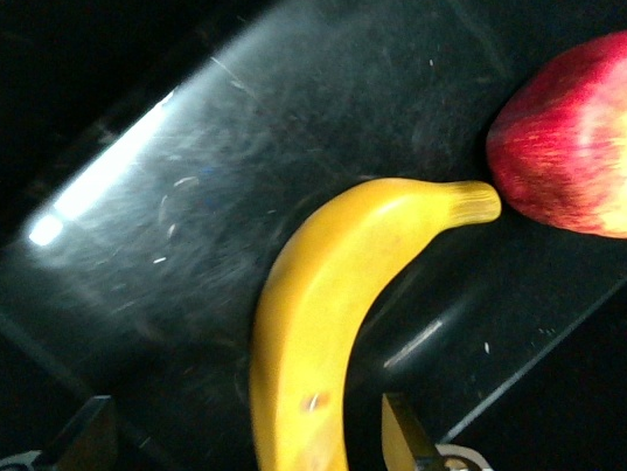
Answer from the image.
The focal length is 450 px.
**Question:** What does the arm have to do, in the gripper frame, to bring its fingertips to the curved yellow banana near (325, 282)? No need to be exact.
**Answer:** 27 millimeters right; 44 millimeters up; 6 millimeters forward.

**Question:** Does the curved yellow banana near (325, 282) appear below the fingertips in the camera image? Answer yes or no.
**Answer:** No.

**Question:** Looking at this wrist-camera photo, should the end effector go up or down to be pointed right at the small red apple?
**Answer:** Up.

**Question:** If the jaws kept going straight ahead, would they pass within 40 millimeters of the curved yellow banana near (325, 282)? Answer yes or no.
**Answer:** No.

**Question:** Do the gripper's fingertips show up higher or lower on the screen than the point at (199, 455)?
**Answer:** Higher.

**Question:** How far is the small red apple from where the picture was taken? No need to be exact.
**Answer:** 152 millimeters.

